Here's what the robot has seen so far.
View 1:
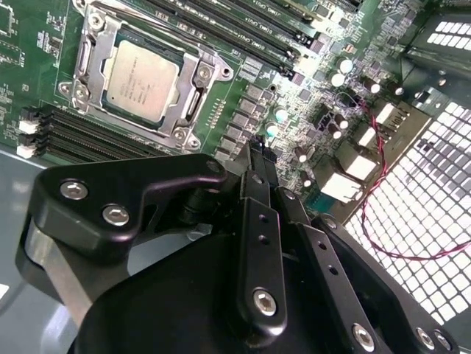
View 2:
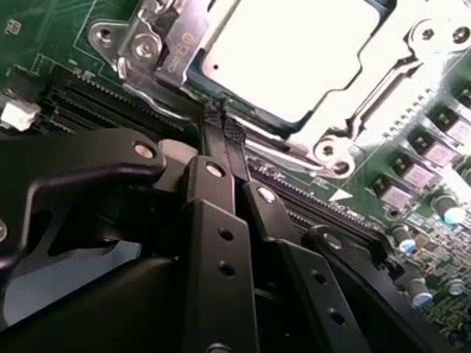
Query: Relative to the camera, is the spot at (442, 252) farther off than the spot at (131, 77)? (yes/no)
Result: yes
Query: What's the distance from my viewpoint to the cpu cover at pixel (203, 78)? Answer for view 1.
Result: ~185 millimetres
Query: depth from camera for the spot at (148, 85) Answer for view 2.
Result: ~148 millimetres
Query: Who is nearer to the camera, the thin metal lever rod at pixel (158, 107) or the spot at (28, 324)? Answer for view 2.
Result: the spot at (28, 324)
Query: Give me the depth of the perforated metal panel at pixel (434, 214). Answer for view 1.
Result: ~142 millimetres
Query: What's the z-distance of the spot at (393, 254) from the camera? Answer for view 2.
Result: ~188 millimetres
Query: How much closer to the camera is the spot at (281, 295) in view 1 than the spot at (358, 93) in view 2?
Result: 86 millimetres
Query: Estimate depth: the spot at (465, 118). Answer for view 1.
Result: ~149 millimetres
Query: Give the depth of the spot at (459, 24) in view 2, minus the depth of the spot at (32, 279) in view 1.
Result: 71 millimetres
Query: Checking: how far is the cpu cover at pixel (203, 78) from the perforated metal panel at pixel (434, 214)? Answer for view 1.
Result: ~150 millimetres
